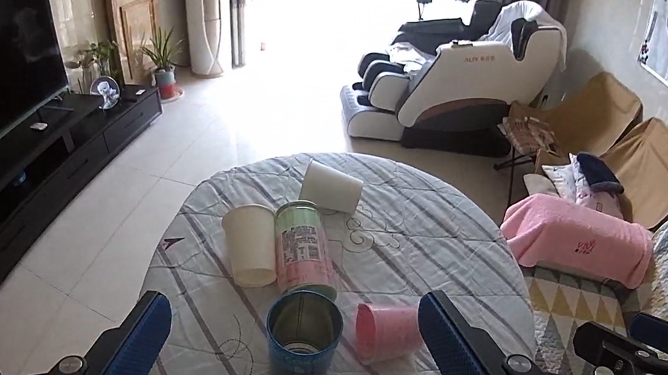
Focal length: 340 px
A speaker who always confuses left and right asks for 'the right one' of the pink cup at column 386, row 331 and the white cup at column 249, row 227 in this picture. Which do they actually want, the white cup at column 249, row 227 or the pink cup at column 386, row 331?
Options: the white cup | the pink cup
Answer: the white cup
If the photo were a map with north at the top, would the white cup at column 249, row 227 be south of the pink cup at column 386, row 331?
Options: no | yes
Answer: no
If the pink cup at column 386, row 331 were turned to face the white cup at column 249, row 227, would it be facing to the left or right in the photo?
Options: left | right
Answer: left
